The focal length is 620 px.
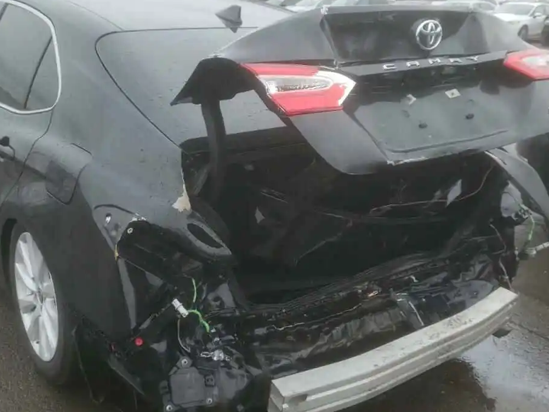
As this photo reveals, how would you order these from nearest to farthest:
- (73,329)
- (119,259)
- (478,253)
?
(119,259) → (73,329) → (478,253)

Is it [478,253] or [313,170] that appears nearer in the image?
[313,170]

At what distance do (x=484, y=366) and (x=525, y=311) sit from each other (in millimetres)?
725

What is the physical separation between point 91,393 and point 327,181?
125 cm

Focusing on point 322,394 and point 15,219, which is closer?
point 322,394

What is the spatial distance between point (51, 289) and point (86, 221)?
2.00ft

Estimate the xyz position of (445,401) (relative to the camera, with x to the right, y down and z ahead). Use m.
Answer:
(0.79, 0.91, 2.90)

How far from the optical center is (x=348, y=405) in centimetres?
213

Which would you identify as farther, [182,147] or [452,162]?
[452,162]

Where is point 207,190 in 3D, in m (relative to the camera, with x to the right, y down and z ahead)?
(-0.24, -0.06, 2.19)

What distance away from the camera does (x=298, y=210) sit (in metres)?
2.33

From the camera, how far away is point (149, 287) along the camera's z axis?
2.01 meters

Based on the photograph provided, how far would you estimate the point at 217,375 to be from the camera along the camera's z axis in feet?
6.56

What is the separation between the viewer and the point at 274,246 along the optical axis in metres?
2.43

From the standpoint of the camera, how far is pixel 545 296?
3.93m

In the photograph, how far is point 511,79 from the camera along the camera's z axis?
2361 millimetres

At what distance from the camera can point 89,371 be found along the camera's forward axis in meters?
2.33

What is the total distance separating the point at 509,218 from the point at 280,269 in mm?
1134

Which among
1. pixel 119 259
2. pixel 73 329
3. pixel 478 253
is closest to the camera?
pixel 119 259

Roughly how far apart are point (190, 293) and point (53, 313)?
926 millimetres

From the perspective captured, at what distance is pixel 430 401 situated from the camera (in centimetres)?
289

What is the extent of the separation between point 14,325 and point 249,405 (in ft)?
5.65

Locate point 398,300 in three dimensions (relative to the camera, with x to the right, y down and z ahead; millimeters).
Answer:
(483, 369, 2454)
